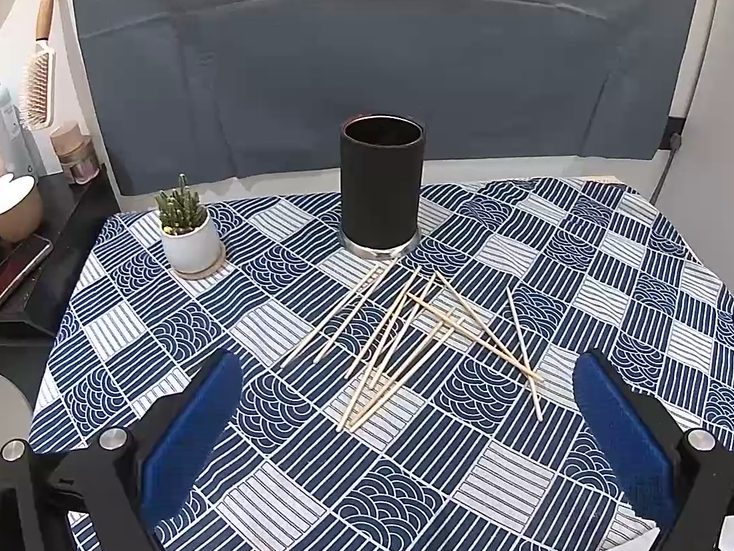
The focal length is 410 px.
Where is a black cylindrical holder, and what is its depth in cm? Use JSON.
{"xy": [382, 187], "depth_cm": 49.0}
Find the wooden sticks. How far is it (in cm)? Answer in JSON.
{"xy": [387, 343], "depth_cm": 44.4}
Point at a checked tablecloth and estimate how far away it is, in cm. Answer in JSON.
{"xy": [474, 504], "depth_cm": 30.5}
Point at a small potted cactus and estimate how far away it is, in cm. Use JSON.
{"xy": [187, 231], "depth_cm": 47.0}
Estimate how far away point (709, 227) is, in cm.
77.4
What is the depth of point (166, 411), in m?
0.076
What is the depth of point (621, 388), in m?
0.087
